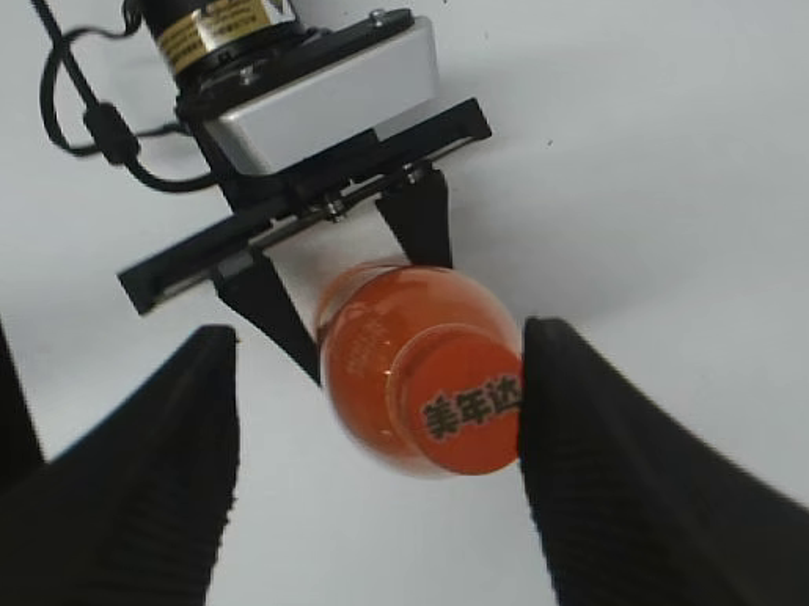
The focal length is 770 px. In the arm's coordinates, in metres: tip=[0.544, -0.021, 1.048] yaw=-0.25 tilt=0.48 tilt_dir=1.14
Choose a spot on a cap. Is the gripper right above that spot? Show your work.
Cap: at (462, 402)
Going straight down, the gripper lands at: (351, 331)
Gap right in the picture ~ 0.020 m
Gap up in the picture ~ -0.009 m
Picture right, in the arm's axes = (cos(yaw), sin(yaw)) = (cos(-0.25), sin(-0.25)) = (0.969, -0.247)
Picture up, in the arm's axes = (-sin(yaw), cos(yaw)) = (0.247, 0.969)
Move = gap right * picture right + gap up * picture up = 0.020 * (0.969, -0.247) + (-0.009) * (0.247, 0.969) = (0.017, -0.014) m
New position = tip + move = (0.544, -0.021) + (0.017, -0.014) = (0.561, -0.035) m
Distance to move = sqrt(0.017**2 + (-0.014)**2) = 0.022 m
Lined up (within 0.02 m)? 0.022 >= 0.02, so no
